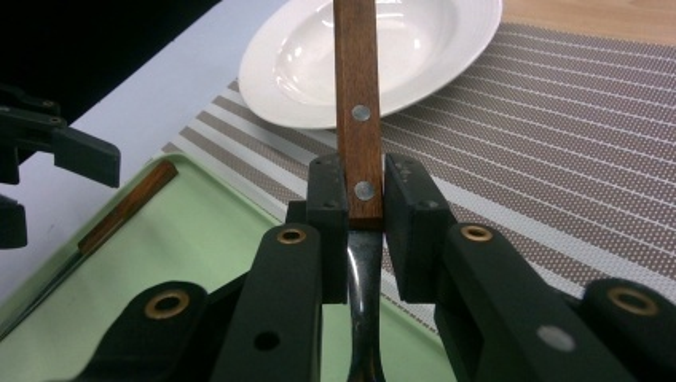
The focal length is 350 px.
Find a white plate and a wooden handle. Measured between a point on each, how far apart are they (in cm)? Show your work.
White plate: pixel (436, 32), depth ≈ 27.6 cm
Wooden handle: pixel (165, 171), depth ≈ 29.2 cm
Offset in the image plane ≈ 25.0 cm
Depth offset = 29.2 - 27.6 = 1.6 cm
Distance = √(offset in the image plane² + depth offset²) = √(25.0² + 1.6²) = 25.1 cm
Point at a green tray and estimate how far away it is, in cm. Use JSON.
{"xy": [188, 239], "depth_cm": 25.5}
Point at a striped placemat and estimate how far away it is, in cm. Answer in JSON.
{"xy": [541, 139], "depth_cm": 21.1}
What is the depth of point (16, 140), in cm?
19.1
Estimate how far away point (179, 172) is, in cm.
30.1
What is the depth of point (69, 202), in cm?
33.3
